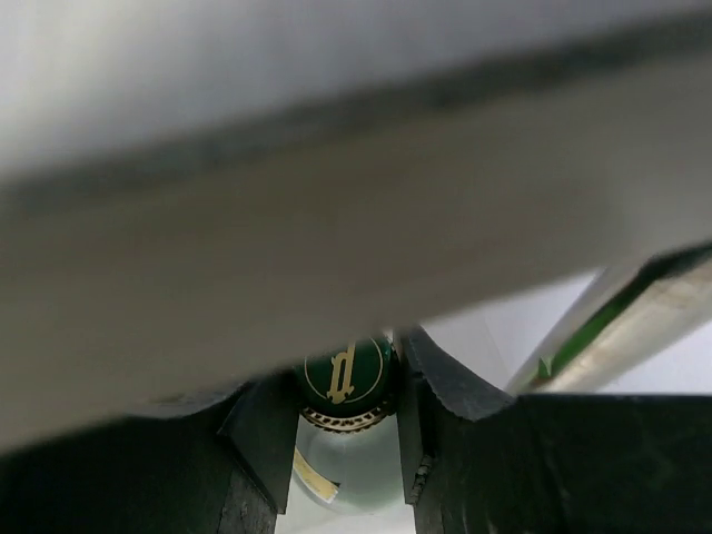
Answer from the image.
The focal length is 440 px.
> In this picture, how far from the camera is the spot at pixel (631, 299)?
11.2 cm
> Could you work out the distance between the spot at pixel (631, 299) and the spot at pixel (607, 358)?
2.7 cm
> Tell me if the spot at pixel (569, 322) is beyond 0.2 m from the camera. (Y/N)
N
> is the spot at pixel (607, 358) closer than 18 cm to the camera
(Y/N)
Y
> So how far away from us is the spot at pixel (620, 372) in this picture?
13.3 cm
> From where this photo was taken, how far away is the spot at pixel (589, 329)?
12.9 cm
